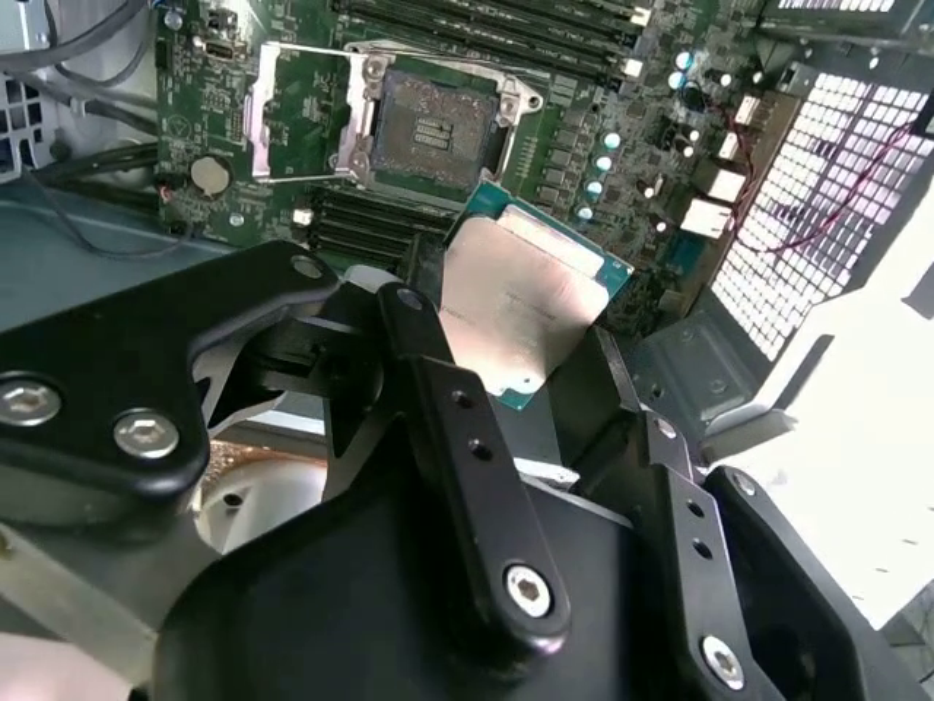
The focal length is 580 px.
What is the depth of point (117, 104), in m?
0.314
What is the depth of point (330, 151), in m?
0.312
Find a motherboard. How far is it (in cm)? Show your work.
Location: (339, 127)
Edge pixels: (158, 168), (695, 168)
Span in pixels = 695 − 158 = 537 px
Actual span ≈ 29.5 cm
Distance = focal length × actual span / span in pixels = 580 × 29.5 / 537 = 31.9 cm
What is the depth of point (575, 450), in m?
0.132
